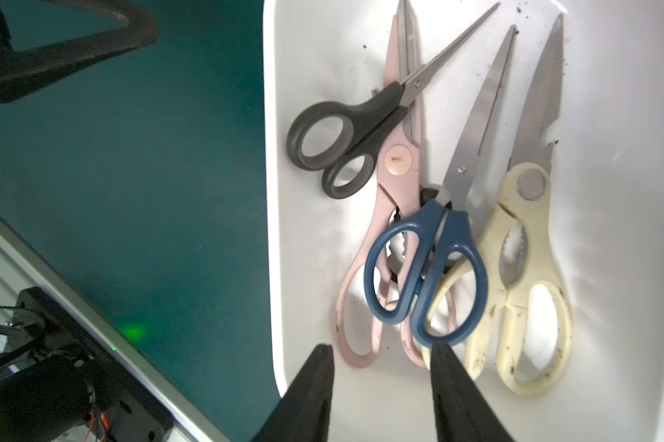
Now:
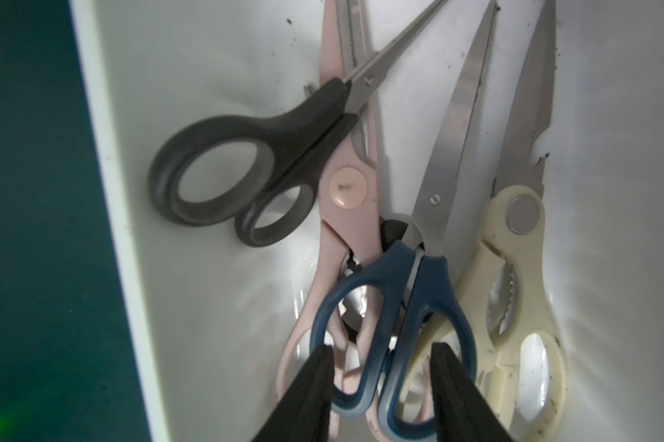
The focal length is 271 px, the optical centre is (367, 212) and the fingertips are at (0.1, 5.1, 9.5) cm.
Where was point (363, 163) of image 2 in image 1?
[410, 143]
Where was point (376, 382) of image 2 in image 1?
[410, 302]
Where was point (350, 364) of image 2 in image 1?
[391, 296]
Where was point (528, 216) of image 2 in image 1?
[536, 186]
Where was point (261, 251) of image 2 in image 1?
[334, 204]
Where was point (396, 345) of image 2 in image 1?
[426, 277]
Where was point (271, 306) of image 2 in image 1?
[336, 248]
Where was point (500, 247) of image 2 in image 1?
[512, 209]
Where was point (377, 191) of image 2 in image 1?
[419, 164]
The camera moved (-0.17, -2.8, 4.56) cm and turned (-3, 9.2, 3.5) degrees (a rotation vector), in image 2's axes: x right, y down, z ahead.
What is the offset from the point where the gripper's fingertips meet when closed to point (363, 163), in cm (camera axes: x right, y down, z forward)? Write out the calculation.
Same point in image 1: (410, 143)
Lens distortion: small, but non-square pixels can throw off triangulation
Depth ≈ 11.4 cm
Right of the camera ≈ -0.2 cm
Down from the camera ≈ -1.9 cm
From the fingertips = (right, down, depth) - fingertips = (-0.2, -1.9, 11.4) - (0.1, 5.1, 9.5) = (-0.3, -7.0, 1.9) cm
Between the fingers? no
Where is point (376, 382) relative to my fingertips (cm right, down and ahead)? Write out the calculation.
Same point in image 1: (410, 302)
Lens distortion: small
With the camera's turn undone = (410, 302) rotated by (3, -9.2, -3.5) degrees = (371, 284)
Parallax in y = 284 - 382 = -98 px
Pixels from centre = 284 - 212 = 72 px
Depth = (focal length * move down - pixels from centre * move ahead) / parallax = (271 * (-2.8) - 72 * 4.56) / (-98) = (-758.8 - 328.32) / (-98) = -1087.12 / (-98) = 11.1 cm
Right of the camera ≈ 0.4 cm
Down from the camera ≈ 6.5 cm
From the fingertips = (right, down, depth) - fingertips = (0.4, 6.5, 11.1) - (0.1, 5.1, 9.5) = (0.3, 1.4, 1.6) cm
Between the fingers? no
